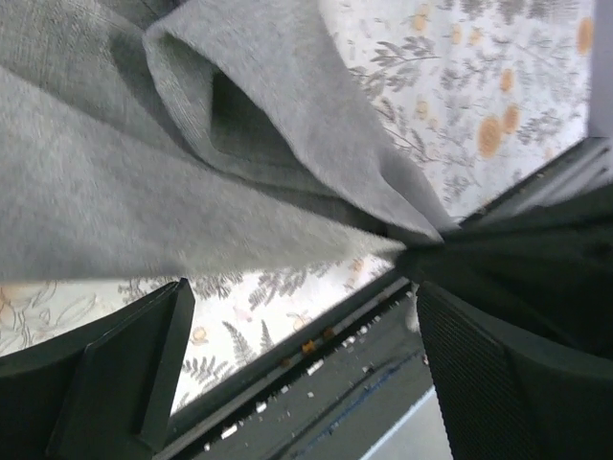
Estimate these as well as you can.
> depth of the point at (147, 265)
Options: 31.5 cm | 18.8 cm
18.8 cm
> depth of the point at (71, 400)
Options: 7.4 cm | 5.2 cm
7.4 cm
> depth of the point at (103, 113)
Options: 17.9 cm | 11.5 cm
17.9 cm
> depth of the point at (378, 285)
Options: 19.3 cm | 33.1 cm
33.1 cm
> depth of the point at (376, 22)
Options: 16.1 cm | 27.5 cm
27.5 cm
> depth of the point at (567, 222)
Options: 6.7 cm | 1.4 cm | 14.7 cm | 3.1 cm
14.7 cm
